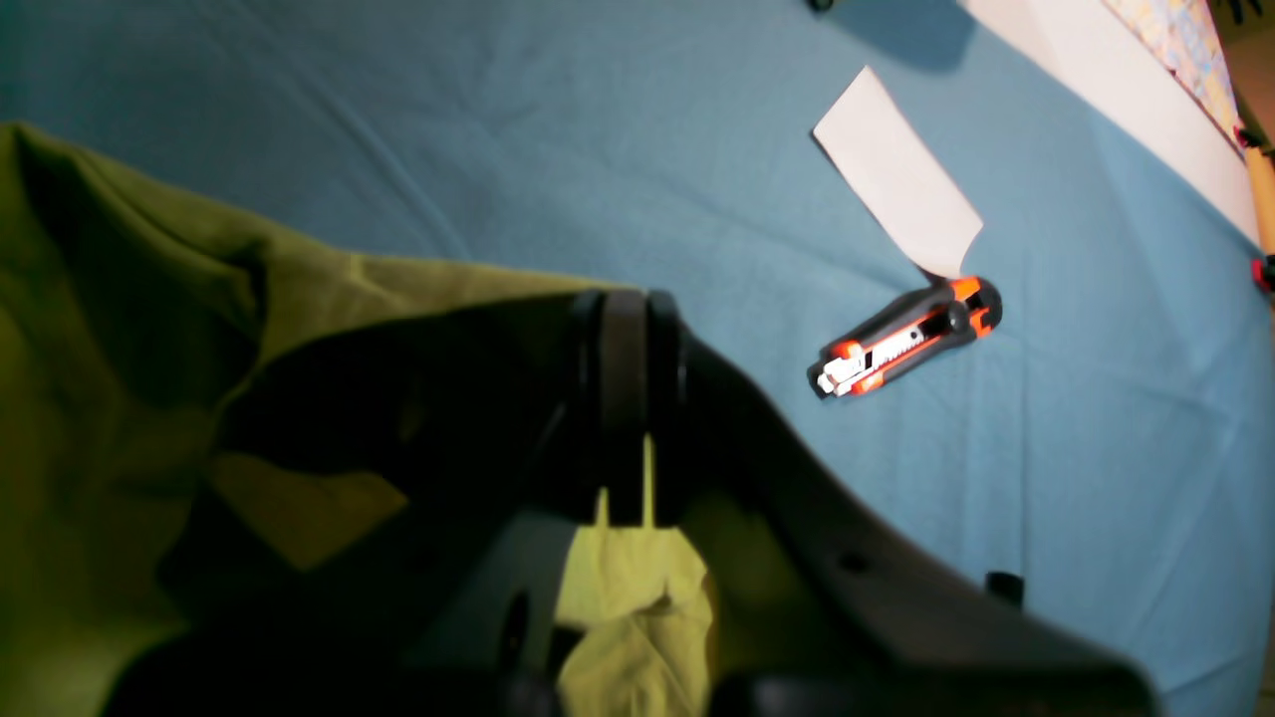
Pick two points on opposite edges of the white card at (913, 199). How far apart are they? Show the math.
True span ~ 13.7 cm
Endpoints: (839, 99), (961, 264)
Span in pixels = sqrt((961 - 839)**2 + (264 - 99)**2) = 205 px
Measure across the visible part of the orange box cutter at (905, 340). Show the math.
True span ~ 3.8 cm
Endpoints: (888, 305), (918, 365)
Span in pixels = sqrt((918 - 888)**2 + (365 - 305)**2) = 67 px
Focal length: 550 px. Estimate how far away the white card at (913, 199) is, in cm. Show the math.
Distance from the camera = focal length * true span / span in pixels = 550 * 13.7 / 205 = 36.8 cm
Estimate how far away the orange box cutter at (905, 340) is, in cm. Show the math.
Distance from the camera = focal length * true span / span in pixels = 550 * 3.8 / 67 = 31.2 cm
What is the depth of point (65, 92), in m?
0.168
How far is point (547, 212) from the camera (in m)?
0.237
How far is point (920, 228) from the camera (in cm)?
35.2
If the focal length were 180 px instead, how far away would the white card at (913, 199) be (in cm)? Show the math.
Distance from the camera = focal length * true span / span in pixels = 180 * 13.7 / 205 = 12.0 cm
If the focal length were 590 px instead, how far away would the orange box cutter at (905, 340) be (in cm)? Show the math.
Distance from the camera = focal length * true span / span in pixels = 590 * 3.8 / 67 = 33.5 cm
